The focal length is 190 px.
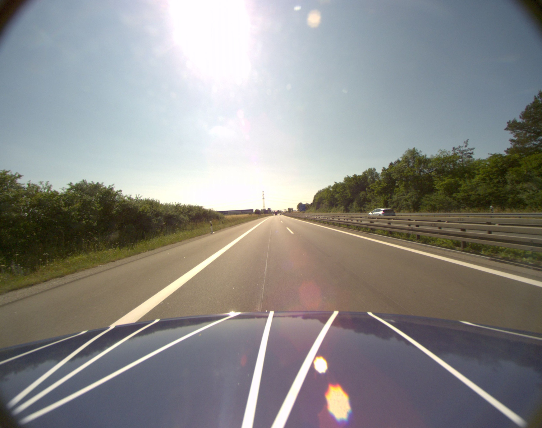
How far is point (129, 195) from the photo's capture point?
12.6m

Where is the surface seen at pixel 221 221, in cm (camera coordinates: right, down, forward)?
(-809, 90, 3071)

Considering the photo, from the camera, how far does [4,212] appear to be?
6.69 m

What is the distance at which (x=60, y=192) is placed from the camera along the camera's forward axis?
9.63m

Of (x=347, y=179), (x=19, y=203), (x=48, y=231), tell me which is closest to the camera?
(x=19, y=203)

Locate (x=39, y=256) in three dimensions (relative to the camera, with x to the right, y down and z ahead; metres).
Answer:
(-8.86, 1.54, 7.25)

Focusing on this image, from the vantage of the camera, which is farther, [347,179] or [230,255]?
[347,179]

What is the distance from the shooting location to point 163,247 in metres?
10.9

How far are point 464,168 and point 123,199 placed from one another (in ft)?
131

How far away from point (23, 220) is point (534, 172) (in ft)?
119

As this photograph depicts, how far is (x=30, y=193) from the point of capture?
7.81 meters

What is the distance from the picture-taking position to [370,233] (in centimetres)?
1213

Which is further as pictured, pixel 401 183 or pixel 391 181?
pixel 391 181

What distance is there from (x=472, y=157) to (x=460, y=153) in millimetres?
1832

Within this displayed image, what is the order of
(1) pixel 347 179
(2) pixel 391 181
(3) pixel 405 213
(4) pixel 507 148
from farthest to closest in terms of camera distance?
(1) pixel 347 179 → (2) pixel 391 181 → (4) pixel 507 148 → (3) pixel 405 213

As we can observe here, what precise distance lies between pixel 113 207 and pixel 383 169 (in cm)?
4933

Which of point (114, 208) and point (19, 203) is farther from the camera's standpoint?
point (114, 208)

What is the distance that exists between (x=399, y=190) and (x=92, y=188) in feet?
139

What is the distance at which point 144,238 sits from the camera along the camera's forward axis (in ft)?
41.3

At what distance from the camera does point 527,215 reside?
1469 cm

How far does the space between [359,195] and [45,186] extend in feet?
194

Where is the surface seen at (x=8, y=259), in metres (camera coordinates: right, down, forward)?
(-9.10, 1.51, 6.58)

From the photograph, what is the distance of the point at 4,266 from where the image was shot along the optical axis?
6.17 meters
